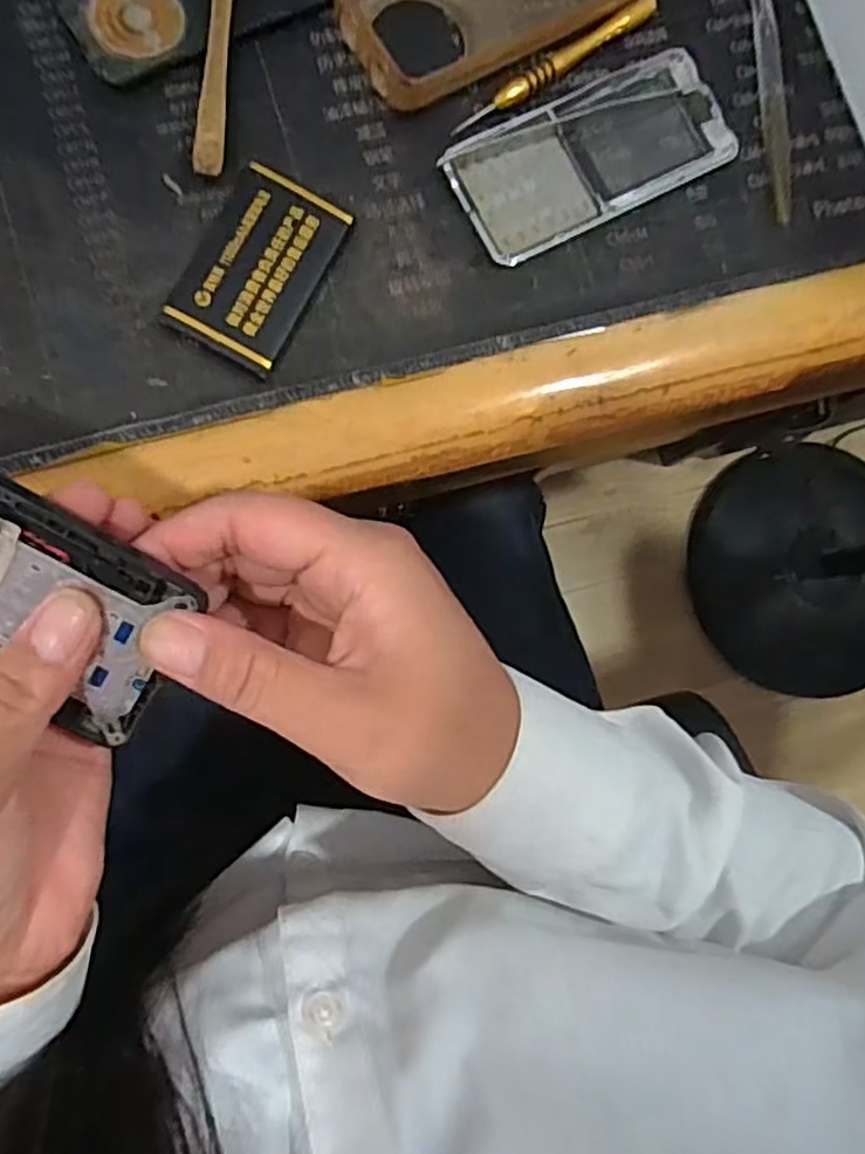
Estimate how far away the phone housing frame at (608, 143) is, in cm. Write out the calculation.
Edges: (466, 214), (714, 95)
True size ≈ 12.0 cm
Apparent size = √((714 - 466)² + (214 - 95)²) = 275 px
Focal length ≈ 770 px
Distance from the camera = focal length × true size / apparent size = 770 × 12.0 / 275 = 33.6 cm
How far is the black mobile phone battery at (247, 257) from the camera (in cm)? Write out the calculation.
Edges: (303, 186), (209, 348)
True size ≈ 7.6 cm
Apparent size = √((303 - 209)² + (348 - 186)²) = 187 px
Distance from the camera = focal length × true size / apparent size = 770 × 7.6 / 187 = 31.3 cm
